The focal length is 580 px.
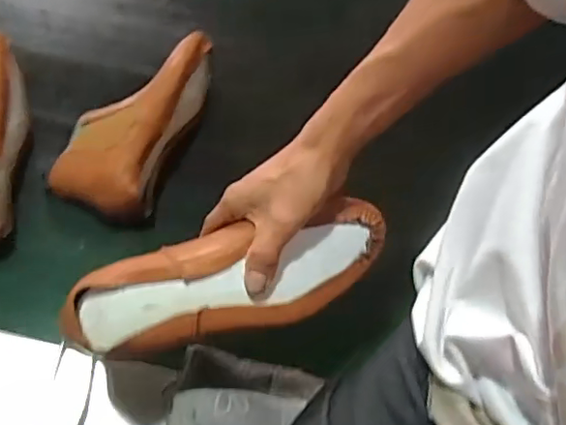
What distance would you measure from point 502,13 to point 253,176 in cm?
21.3

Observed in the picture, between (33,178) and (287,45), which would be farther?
(287,45)

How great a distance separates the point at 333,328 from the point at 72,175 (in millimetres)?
367

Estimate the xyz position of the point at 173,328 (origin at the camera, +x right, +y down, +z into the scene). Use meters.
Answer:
(-0.094, 0.099, 0.473)

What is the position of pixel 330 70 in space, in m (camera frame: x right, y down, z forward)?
(0.065, -0.213, 0.929)

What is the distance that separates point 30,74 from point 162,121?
9.82 inches

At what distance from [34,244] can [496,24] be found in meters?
0.550

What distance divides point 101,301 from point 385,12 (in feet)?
2.300

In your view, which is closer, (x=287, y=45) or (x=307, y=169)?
(x=307, y=169)

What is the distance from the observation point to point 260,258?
0.470 m

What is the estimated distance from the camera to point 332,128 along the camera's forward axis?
469 mm

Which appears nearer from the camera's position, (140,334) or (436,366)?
(436,366)

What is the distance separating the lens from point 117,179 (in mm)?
672

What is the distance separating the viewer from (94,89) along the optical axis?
2.747 feet

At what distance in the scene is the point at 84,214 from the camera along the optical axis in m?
0.707

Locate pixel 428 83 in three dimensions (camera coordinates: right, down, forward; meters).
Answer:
(0.106, -0.095, 0.470)

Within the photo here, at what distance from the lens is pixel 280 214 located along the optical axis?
1.554 ft

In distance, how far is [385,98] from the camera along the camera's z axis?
1.536ft

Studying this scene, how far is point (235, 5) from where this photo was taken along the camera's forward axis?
979mm

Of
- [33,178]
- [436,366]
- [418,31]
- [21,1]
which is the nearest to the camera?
[436,366]

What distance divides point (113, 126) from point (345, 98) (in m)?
0.357

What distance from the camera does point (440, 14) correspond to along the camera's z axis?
444mm

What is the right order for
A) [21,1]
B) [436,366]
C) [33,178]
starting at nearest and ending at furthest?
1. [436,366]
2. [33,178]
3. [21,1]
